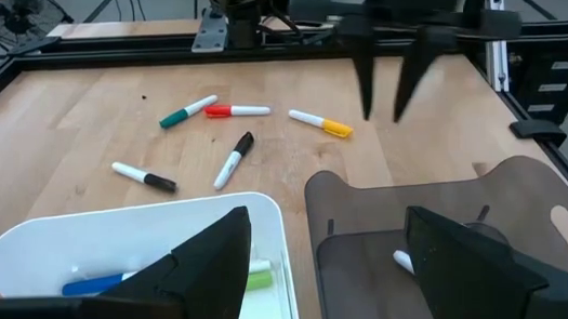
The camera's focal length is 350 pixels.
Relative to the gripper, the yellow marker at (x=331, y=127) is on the right.
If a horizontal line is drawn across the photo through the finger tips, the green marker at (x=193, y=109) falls above it.
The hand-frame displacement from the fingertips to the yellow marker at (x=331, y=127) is 3.6 cm to the right, 5.5 cm down and 31.8 cm forward.
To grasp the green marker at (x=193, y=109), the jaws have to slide left.
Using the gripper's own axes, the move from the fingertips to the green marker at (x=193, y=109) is 14.3 cm to the left, 4.2 cm down and 36.0 cm forward.
